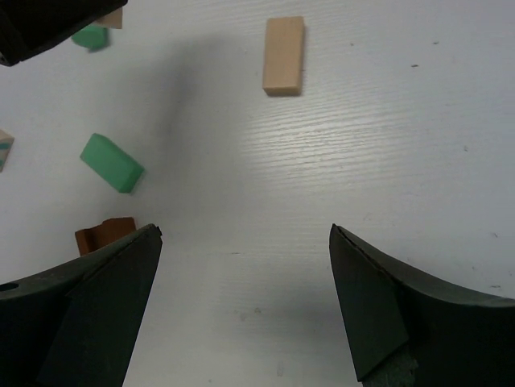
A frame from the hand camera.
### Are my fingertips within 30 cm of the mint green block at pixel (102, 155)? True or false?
True.

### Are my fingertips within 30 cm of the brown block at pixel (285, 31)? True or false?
True.

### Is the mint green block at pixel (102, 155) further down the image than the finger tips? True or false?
False.

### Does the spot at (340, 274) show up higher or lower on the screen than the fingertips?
Lower.

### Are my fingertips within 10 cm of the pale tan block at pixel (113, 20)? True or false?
False.

